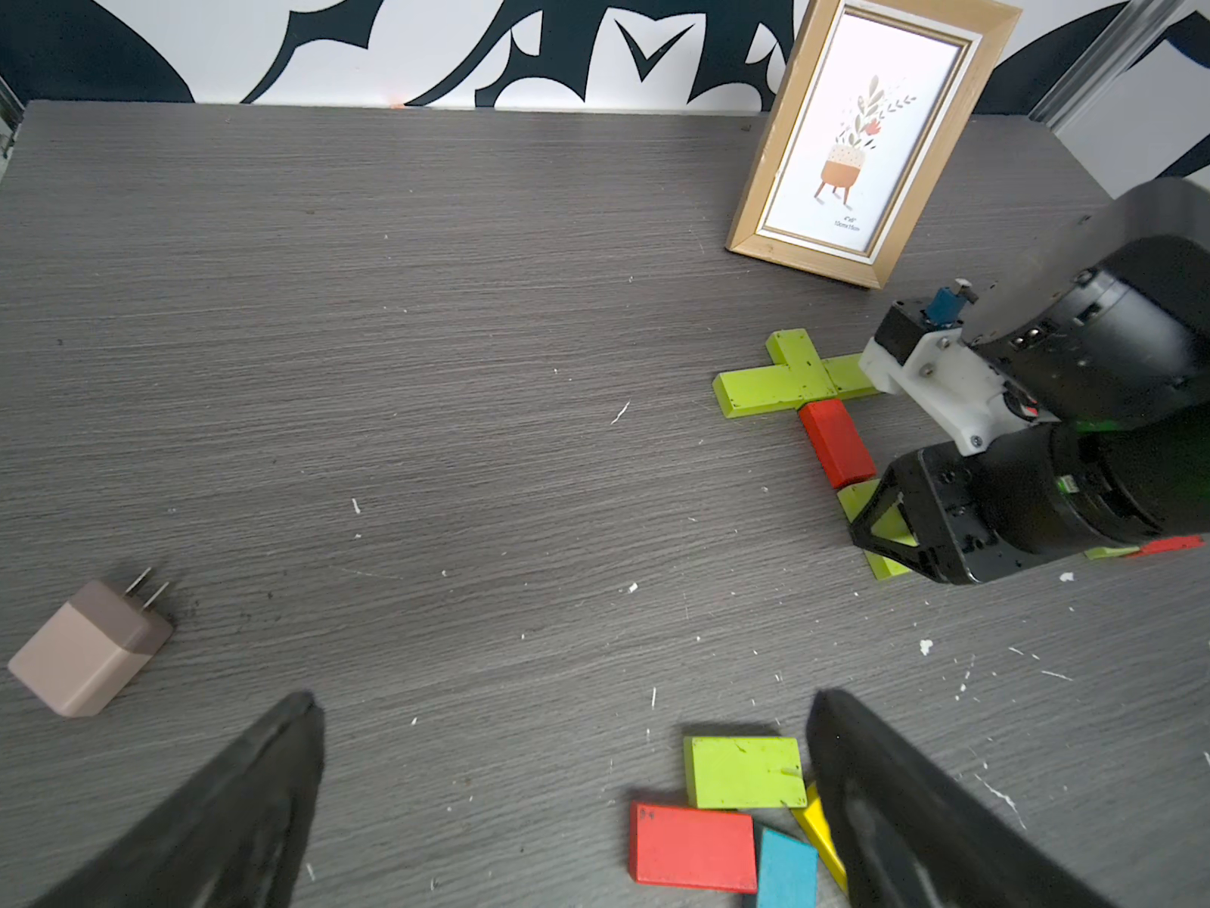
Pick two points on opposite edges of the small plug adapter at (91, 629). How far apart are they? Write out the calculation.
Physical span: about 4.6 cm
Edge pixels: (65, 603), (135, 673)
Span in pixels = sqrt((135 - 65)^2 + (673 - 603)^2) = 99 px
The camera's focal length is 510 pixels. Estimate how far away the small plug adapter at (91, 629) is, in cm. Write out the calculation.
Distance from the camera = focal length * physical span / span in pixels = 510 * 4.6 / 99 = 23.7 cm
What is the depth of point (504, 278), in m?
0.411
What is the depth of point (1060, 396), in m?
0.186
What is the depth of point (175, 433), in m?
0.319
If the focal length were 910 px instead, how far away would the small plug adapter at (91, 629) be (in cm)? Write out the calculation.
Distance from the camera = focal length * physical span / span in pixels = 910 * 4.6 / 99 = 42.3 cm
